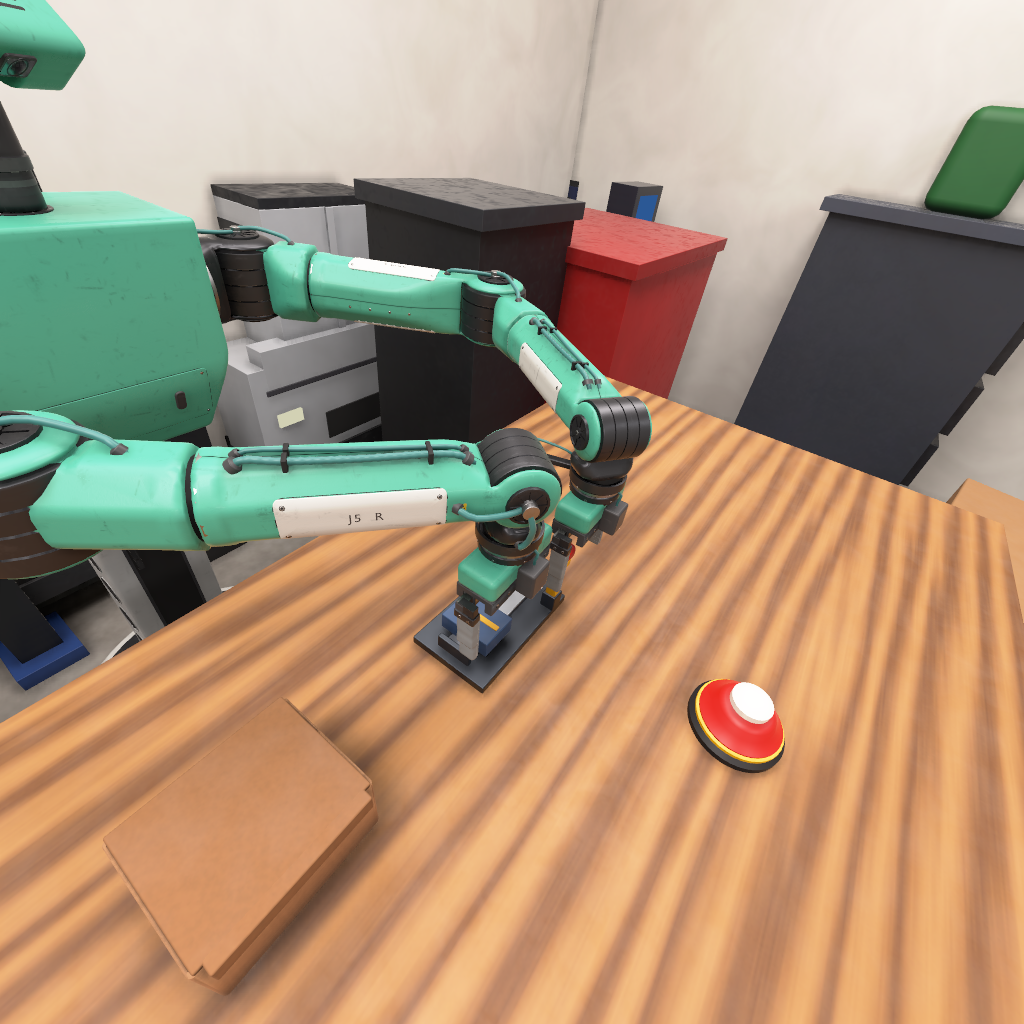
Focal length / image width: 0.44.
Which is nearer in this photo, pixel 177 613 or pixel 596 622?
pixel 596 622

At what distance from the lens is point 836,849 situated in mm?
508

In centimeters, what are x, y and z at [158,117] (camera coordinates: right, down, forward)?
(-100.6, -112.3, 136.5)

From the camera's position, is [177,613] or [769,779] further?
[177,613]

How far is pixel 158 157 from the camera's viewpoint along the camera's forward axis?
4.605ft

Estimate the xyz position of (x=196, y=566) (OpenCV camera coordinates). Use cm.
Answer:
(-71.9, 12.4, 109.4)

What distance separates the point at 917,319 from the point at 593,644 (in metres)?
2.433

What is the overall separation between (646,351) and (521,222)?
87.3 centimetres

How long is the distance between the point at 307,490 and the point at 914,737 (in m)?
0.782

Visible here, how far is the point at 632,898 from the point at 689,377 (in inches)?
126.33

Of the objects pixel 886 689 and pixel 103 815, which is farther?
pixel 886 689

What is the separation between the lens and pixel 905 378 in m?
2.230

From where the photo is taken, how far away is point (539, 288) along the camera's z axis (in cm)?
161.1

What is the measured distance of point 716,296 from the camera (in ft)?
9.466

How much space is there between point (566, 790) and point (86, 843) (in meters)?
0.460

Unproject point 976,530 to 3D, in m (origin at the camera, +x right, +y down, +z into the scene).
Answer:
(0.969, 0.039, 1.001)

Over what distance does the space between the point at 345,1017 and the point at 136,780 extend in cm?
30.1

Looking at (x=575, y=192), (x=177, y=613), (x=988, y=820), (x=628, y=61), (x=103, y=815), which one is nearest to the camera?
(x=103, y=815)

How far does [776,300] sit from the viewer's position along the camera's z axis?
271.8 centimetres

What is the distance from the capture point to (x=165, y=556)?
1.022 m

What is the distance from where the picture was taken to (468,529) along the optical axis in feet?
2.734

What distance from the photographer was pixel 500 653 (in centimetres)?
63.3

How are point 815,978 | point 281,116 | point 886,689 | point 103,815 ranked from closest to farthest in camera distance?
point 815,978 < point 103,815 < point 886,689 < point 281,116
